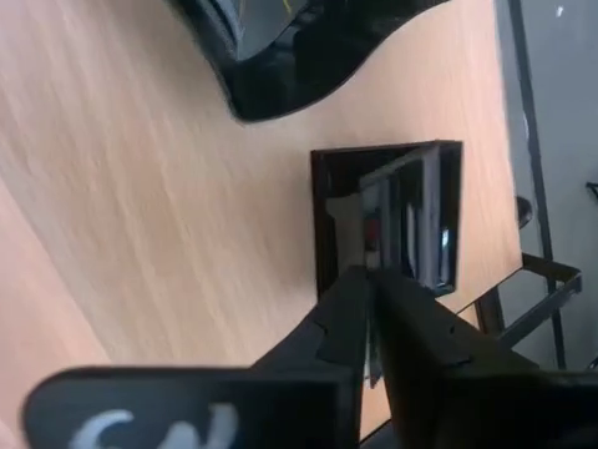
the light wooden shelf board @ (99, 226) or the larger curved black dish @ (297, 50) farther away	light wooden shelf board
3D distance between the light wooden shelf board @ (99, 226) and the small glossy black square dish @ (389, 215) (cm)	9
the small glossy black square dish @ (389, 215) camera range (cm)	13
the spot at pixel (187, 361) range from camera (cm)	15
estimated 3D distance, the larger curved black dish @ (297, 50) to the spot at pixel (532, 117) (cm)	191
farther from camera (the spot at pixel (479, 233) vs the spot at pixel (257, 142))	spot at pixel (479, 233)
